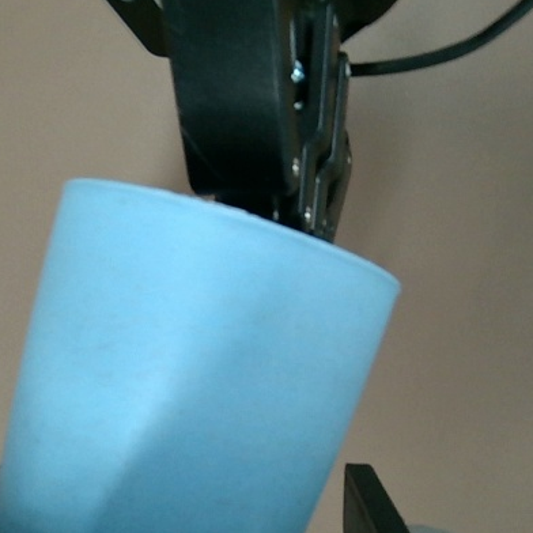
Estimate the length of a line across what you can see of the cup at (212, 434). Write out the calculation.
Actual size ≈ 7.9 cm
Opposite edges: (17, 388), (331, 463)
Size in pixels = √((331 - 17)² + (463 - 388)²) = 323 px
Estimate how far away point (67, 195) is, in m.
0.123
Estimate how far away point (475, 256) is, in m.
0.422
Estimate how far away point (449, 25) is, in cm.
43.0
